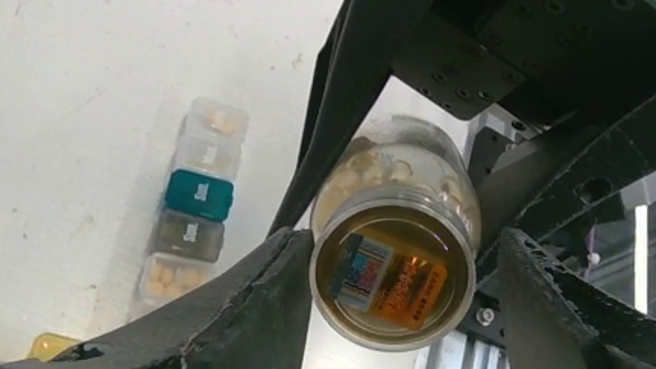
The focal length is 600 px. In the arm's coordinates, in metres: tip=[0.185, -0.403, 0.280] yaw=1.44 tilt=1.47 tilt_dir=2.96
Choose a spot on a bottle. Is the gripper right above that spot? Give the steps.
Bottle: pixel (395, 222)
Going straight down, the gripper lands at: (404, 240)
Error right in the image ≈ -0.006 m
Error up in the image ≈ 0.000 m
Image right, in the arm's axes = (cos(yaw), sin(yaw)) = (cos(1.44), sin(1.44)) = (0.130, 0.991)
Image up, in the arm's axes = (-sin(yaw), cos(yaw)) = (-0.991, 0.130)
Move = error right × image right + error up × image up = -0.006 × (0.130, 0.991) + 0.000 × (-0.991, 0.130) = (-0.001, -0.006) m
Goal = tip + move = (0.185, -0.403) + (-0.001, -0.006) = (0.184, -0.409) m
Distance to move = √((-0.001)² + (-0.006)²) = 0.006 m
Lined up (within 0.02 m)? 0.006 < 0.02, so yes
